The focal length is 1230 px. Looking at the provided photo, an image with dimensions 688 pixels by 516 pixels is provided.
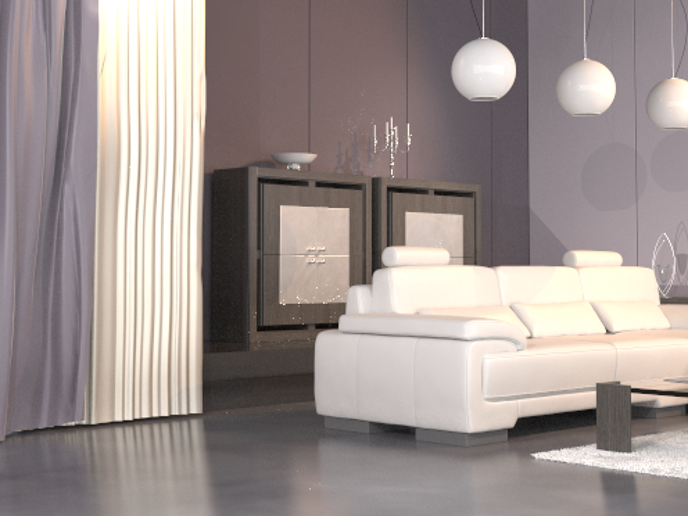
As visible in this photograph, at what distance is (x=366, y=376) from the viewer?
5.56 m

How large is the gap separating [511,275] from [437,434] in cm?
143

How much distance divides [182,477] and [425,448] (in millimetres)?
1194

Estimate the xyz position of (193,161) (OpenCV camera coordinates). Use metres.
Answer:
(-0.77, -0.49, 6.23)

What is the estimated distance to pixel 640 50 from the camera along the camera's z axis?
941cm

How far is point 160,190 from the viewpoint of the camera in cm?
607

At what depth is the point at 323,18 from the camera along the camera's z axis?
8493 mm

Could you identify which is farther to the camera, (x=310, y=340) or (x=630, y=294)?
(x=310, y=340)

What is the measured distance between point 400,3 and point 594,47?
1.70m

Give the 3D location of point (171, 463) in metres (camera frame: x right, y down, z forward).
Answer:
(-0.66, 0.78, 4.68)

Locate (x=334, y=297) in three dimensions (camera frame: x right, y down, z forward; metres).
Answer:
(-0.06, 0.25, 7.97)

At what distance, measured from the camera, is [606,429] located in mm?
5029

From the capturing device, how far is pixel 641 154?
9404 millimetres

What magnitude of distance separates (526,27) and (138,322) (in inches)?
211

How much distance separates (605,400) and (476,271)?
4.62 ft

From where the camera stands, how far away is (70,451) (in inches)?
196

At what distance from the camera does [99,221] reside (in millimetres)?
5784

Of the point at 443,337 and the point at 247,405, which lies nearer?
the point at 443,337

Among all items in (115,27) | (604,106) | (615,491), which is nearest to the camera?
(615,491)

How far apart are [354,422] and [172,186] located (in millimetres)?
1492

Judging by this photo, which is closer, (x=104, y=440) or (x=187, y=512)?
(x=187, y=512)

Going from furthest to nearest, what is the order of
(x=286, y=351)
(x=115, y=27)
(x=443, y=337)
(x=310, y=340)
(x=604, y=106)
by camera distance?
(x=310, y=340) > (x=286, y=351) > (x=604, y=106) > (x=115, y=27) > (x=443, y=337)

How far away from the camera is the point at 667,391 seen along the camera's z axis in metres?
4.86
